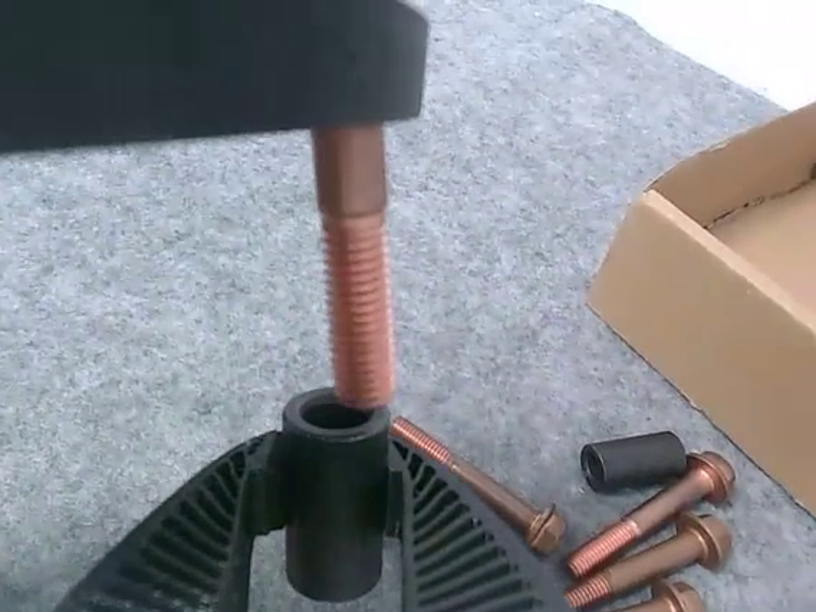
Q1. For which would a laser rangefinder at the camera measure a longer light flight time: the black sleeve at pixel (335, 545) or the loose bolts at pixel (644, 553)?
A1. the loose bolts

Q2. With y growing downward, would a filter keeping objects whose y is smaller than the y of the spare sleeve at pixel (634, 460) keep the loose bolts at pixel (644, 553)?
A2. no

Q3. If the black sleeve at pixel (335, 545) and the spare sleeve at pixel (634, 460) traded places in a tray, with the black sleeve at pixel (335, 545) moving to where the spare sleeve at pixel (634, 460) is, which way in the image would the black sleeve at pixel (335, 545) move, left or right?
A3. right

Q4. Suppose the black sleeve at pixel (335, 545) is moved to where the spare sleeve at pixel (634, 460) now sits. Which way does it go in the image, left or right?
A4. right

Q5. If a portrait-mode effect kept the foreground crisp and blurred the background, which of the loose bolts at pixel (644, 553) or the black sleeve at pixel (335, 545) would end up blurrier?
A5. the loose bolts

